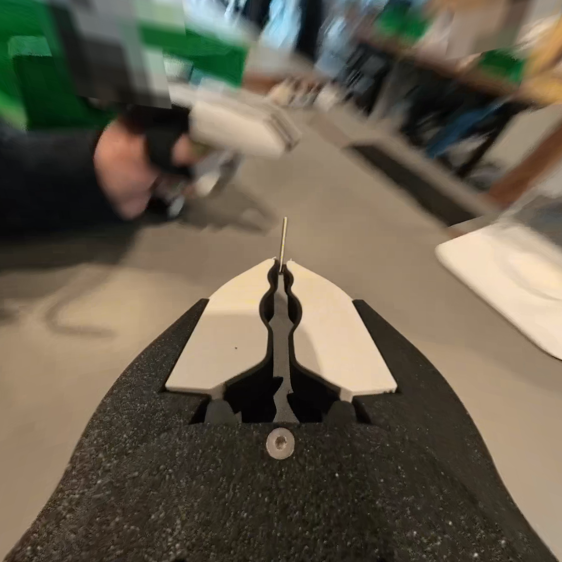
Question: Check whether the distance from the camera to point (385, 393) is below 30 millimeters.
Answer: No.

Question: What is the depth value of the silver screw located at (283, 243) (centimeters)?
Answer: 25.3 centimeters.

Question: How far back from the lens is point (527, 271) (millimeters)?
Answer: 298 millimeters.

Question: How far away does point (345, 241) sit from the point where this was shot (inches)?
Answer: 11.1 inches.

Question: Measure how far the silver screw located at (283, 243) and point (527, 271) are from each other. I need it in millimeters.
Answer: 313 millimeters.

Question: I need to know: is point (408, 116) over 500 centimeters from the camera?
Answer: No.

